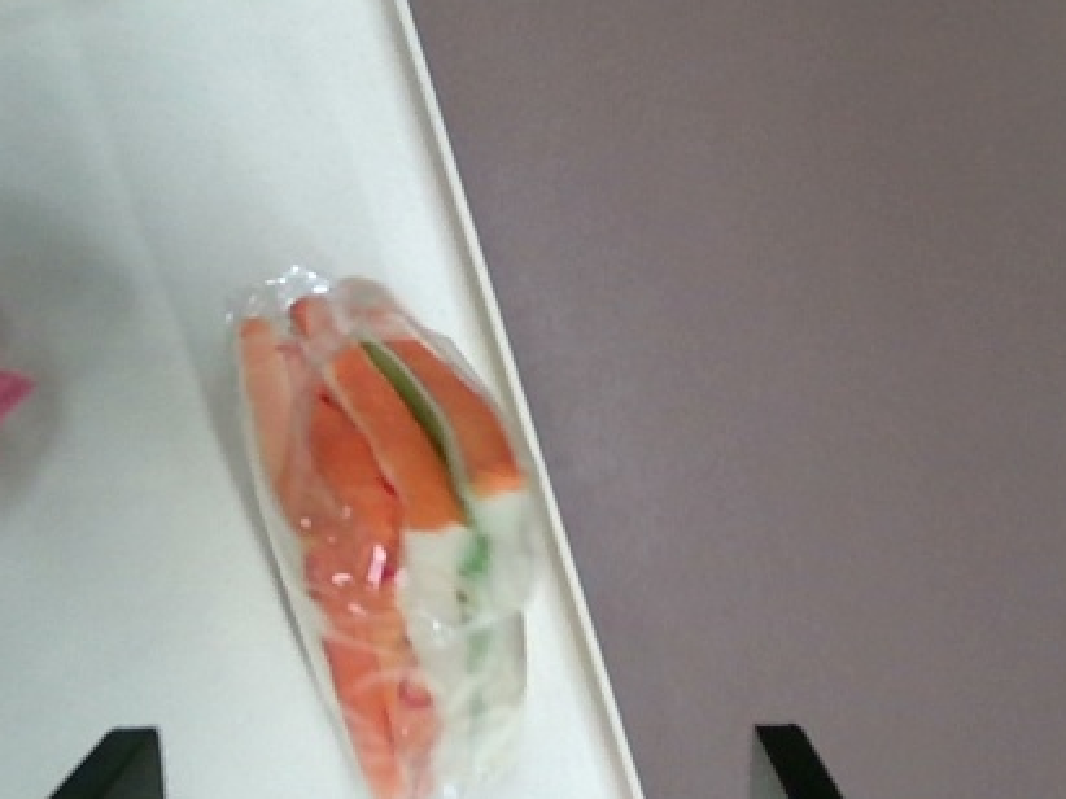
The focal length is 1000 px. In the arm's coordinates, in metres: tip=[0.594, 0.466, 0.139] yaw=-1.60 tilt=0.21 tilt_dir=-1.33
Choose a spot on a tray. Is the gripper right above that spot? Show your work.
Tray: at (79, 110)
Going straight down, the gripper lands at: (420, 598)
Error right in the image: about -0.084 m
Error up in the image: about 0.123 m
Image right, in the arm's axes = (cos(yaw), sin(yaw)) = (cos(-1.60), sin(-1.60)) = (-0.029, -1.000)
Image up, in the arm's axes = (-sin(yaw), cos(yaw)) = (1.000, -0.029)
Move = error right * image right + error up * image up = -0.084 * (-0.029, -1.000) + 0.123 * (1.000, -0.029) = (0.125, 0.080) m
Goal = tip + move = (0.594, 0.466) + (0.125, 0.080) = (0.719, 0.546) m
Length of the move = sqrt(0.125^2 + 0.080^2) = 0.148 m
Lined up (within 0.02 m)? 0.148 >= 0.02, so no
